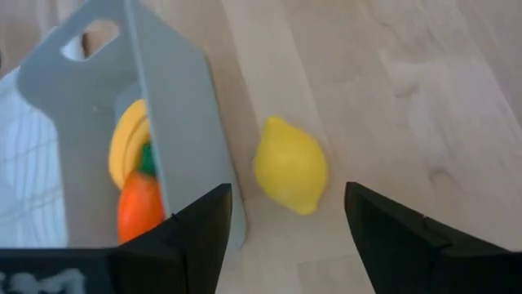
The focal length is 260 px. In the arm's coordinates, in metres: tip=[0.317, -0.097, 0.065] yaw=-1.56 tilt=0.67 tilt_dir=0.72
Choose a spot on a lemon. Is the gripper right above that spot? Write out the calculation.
Lemon: pixel (290, 166)
Where the gripper would land: (316, 191)
Gap right in the image ≈ -0.012 m
Gap up in the image ≈ 0.014 m
Image right, in the arm's axes = (cos(yaw), sin(yaw)) = (cos(-1.56), sin(-1.56)) = (0.011, -1.000)
Image up, in the arm's axes = (-sin(yaw), cos(yaw)) = (1.000, 0.011)
Move = gap right × image right + gap up × image up = -0.012 × (0.011, -1.000) + 0.014 × (1.000, 0.011) = (0.014, 0.012) m
Target = tip + move = (0.317, -0.097) + (0.014, 0.012) = (0.331, -0.085) m
Distance to move = √(0.014² + 0.012²) = 0.018 m
Lined up (within 0.02 m)? 0.018 < 0.02, so yes
